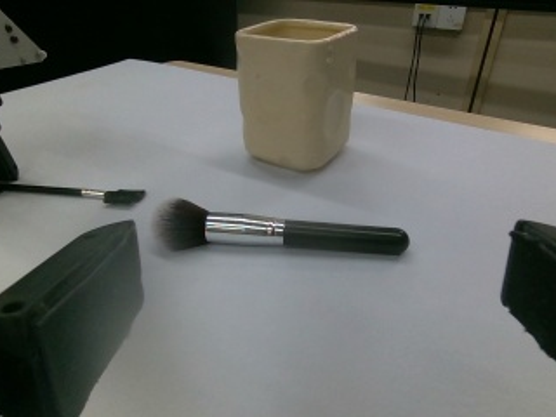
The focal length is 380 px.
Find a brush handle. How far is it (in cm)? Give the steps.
Location: (310, 235)
Opposite edges: (283, 233), (406, 242)
Apparent size = sqrt((406 - 283)^2 + (242 - 233)^2) = 123 px
Physical size ≈ 7.6 cm
Distance = focal length * physical size / apparent size = 380 * 7.6 / 123 = 23.5 cm
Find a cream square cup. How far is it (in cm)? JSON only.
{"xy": [294, 51], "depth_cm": 26.7}
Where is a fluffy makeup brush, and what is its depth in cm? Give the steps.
Location: (190, 226)
Opposite edges: (155, 223), (402, 229)
Apparent size = sqrt((402 - 155)^2 + (229 - 223)^2) = 247 px
Physical size ≈ 15.7 cm
Distance = focal length * physical size / apparent size = 380 * 15.7 / 247 = 24.2 cm
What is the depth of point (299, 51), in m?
0.265
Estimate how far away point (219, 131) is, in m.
0.402
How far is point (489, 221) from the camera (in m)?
0.266
